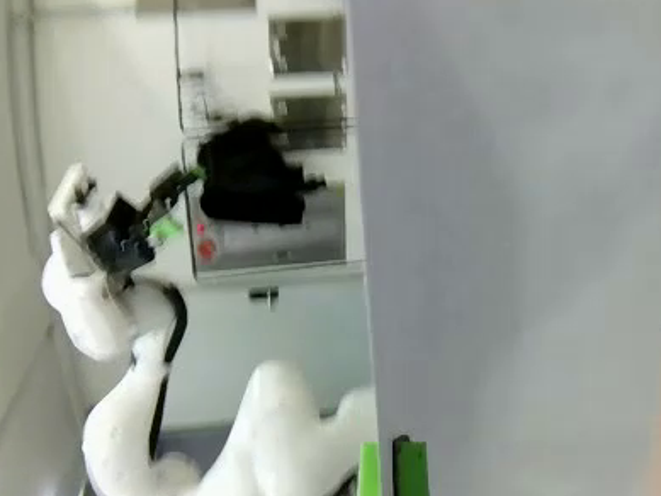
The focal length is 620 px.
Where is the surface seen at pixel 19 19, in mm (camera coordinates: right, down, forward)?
(-2200, -1621, 3726)

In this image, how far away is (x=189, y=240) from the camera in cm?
458.0

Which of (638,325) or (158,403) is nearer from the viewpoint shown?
(638,325)

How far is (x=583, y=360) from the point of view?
0.157 m

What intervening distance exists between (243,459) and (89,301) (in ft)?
1.083

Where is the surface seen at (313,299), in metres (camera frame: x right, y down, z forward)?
(-0.135, 0.404, 4.794)

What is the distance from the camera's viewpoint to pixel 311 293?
4779 millimetres

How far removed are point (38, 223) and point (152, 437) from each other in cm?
371.0

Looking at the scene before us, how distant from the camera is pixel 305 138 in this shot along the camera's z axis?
4334 mm

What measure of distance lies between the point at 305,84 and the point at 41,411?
295.9 cm

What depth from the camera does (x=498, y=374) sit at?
150mm

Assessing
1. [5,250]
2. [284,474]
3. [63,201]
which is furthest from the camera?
[5,250]

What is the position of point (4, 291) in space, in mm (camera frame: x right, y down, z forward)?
(-2126, 241, 3594)

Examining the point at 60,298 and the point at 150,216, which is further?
the point at 60,298

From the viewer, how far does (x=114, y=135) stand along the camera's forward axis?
4.188 metres

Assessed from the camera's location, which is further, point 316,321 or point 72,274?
point 316,321

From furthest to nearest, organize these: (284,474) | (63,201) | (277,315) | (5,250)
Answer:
(277,315) → (5,250) → (284,474) → (63,201)

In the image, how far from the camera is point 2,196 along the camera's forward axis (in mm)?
3665

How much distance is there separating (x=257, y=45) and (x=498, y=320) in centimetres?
424.0

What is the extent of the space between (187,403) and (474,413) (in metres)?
5.107

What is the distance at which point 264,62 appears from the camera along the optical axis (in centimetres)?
414.0

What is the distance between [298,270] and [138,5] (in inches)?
91.10

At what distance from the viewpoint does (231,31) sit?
4.050m
